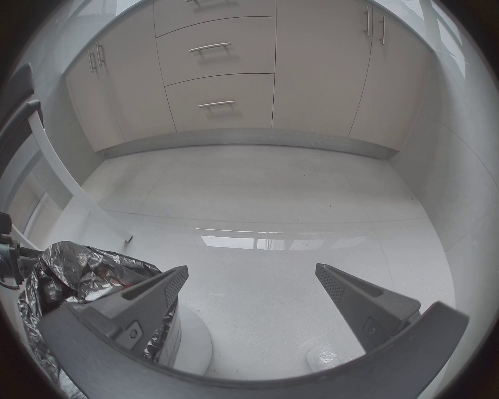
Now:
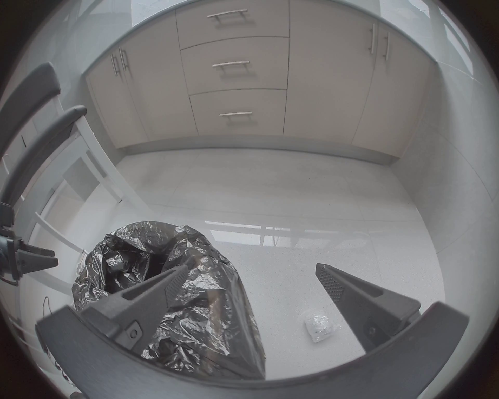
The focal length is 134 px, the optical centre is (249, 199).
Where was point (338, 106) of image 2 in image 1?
[333, 92]
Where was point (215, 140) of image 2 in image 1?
[196, 137]
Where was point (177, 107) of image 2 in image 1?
[152, 101]
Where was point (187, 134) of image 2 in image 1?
[165, 132]
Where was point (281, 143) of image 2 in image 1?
[270, 137]
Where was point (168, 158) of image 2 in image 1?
[146, 159]
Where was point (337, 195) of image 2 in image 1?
[339, 193]
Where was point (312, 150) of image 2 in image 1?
[305, 144]
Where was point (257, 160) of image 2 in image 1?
[243, 156]
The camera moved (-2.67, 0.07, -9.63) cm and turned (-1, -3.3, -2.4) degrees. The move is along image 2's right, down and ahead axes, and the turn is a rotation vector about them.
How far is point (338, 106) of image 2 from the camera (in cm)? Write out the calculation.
Match in image 1: (333, 92)
Lens distortion: too large to triangulate
Depth by eye ~ 45.8 cm
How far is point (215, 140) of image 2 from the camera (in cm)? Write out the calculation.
Match in image 1: (196, 137)
Lens distortion: too large to triangulate
Depth by eye ~ 74.7 cm
